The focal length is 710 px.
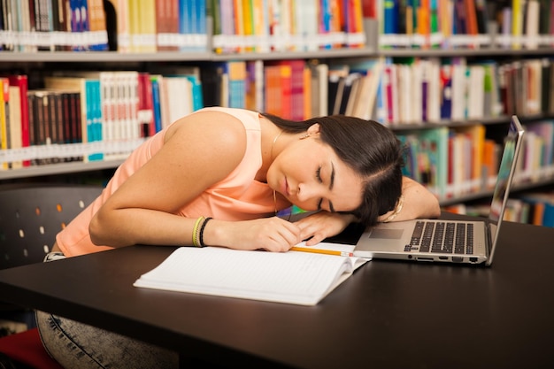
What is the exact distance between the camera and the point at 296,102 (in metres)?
3.08

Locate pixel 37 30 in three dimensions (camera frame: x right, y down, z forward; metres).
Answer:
(-0.77, -0.50, 2.29)

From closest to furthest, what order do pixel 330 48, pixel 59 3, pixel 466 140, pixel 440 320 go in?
pixel 440 320
pixel 59 3
pixel 330 48
pixel 466 140

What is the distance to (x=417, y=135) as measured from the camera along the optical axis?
3.79 metres

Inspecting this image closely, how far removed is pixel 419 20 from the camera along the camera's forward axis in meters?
3.58

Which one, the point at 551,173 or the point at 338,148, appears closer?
the point at 338,148

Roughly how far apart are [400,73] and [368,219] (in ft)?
6.98

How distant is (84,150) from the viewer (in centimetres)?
244

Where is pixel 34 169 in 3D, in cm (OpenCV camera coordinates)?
(-79, -5, 232)

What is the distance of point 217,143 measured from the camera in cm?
146

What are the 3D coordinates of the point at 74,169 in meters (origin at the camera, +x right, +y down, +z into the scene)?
(-0.69, -0.05, 2.41)

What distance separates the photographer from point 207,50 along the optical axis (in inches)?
107

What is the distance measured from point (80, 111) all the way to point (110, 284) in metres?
1.39

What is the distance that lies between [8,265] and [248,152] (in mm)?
652

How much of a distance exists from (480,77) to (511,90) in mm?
298

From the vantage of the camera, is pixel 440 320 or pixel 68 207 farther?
pixel 68 207

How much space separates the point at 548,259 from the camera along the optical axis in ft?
4.45

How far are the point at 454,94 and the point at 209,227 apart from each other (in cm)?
274

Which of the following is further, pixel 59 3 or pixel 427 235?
pixel 59 3

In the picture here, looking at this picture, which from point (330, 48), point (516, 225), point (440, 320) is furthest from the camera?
point (330, 48)

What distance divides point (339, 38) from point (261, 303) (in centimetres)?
236

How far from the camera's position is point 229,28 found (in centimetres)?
280

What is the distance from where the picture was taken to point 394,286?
1.17m
